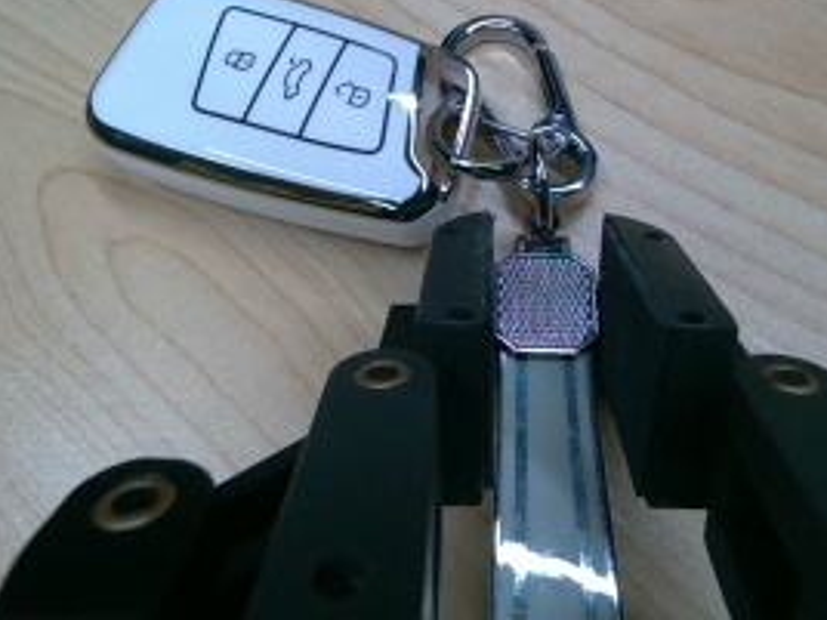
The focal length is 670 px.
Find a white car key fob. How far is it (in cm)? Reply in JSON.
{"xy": [270, 103], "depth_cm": 10.9}
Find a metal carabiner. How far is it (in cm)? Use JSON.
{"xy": [492, 29], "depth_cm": 13.7}
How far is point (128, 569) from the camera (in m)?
0.051
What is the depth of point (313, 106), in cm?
10.8
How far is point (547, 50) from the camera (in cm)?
13.2
